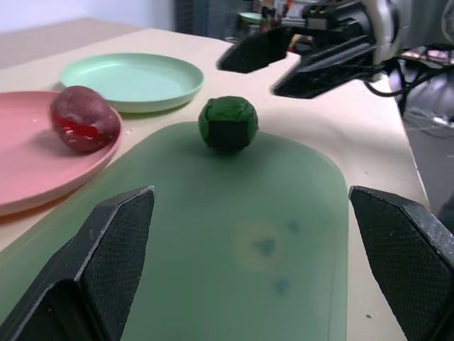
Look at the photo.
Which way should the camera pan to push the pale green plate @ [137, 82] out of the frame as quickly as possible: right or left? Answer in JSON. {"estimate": "right"}
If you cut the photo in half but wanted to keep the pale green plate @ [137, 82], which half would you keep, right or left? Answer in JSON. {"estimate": "left"}
